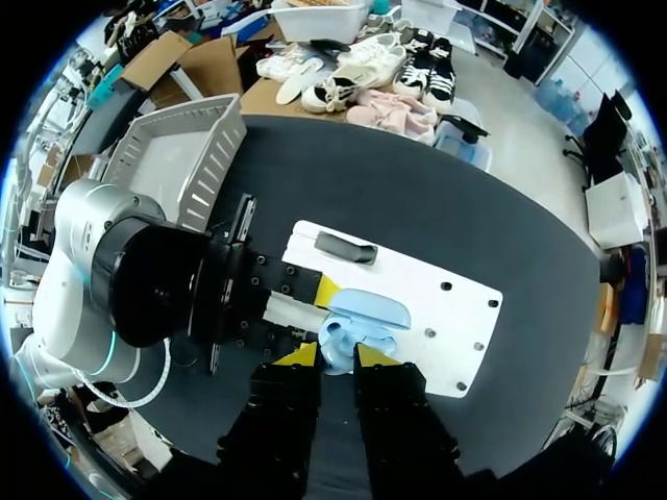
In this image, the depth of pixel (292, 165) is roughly 29cm.
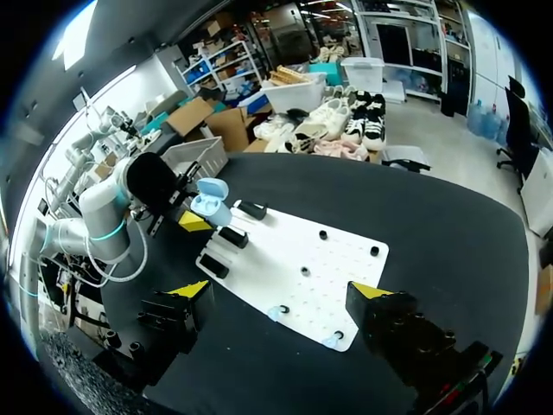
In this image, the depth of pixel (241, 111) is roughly 136cm.
